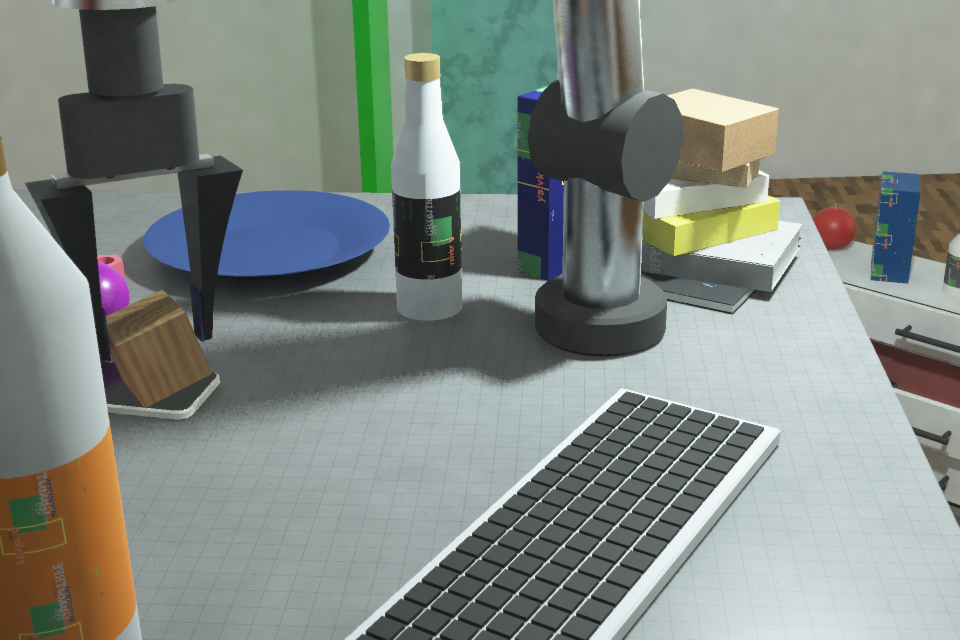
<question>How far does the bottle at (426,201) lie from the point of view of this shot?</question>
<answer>1113mm</answer>
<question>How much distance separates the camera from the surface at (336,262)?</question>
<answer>1235mm</answer>
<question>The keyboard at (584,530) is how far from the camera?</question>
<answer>824mm</answer>
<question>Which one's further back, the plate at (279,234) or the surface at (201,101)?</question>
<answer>the surface at (201,101)</answer>
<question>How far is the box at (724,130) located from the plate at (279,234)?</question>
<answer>480mm</answer>
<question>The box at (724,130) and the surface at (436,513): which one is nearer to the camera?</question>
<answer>the surface at (436,513)</answer>
